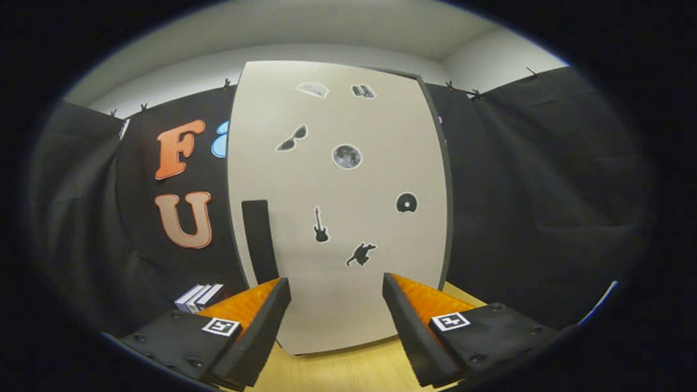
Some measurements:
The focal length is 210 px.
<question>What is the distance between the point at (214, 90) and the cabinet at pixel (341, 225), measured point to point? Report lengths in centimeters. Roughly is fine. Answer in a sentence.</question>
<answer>The distance is about 104 cm.</answer>
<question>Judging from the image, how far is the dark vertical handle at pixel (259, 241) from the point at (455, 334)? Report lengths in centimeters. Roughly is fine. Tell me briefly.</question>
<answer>About 25 cm apart.</answer>
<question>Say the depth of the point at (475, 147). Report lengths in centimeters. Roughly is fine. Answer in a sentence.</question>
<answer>It's about 102 cm away.</answer>
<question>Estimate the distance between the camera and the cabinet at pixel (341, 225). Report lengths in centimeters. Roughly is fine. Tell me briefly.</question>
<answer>About 31 cm from the camera.</answer>
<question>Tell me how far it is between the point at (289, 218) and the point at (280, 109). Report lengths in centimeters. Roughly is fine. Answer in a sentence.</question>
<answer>They're about 18 cm apart.</answer>
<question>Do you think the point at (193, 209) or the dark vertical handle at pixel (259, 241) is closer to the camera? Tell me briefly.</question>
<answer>the dark vertical handle at pixel (259, 241)</answer>
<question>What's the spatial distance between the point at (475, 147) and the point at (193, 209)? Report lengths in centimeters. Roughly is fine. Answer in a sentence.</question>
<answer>I'd say 145 cm.</answer>
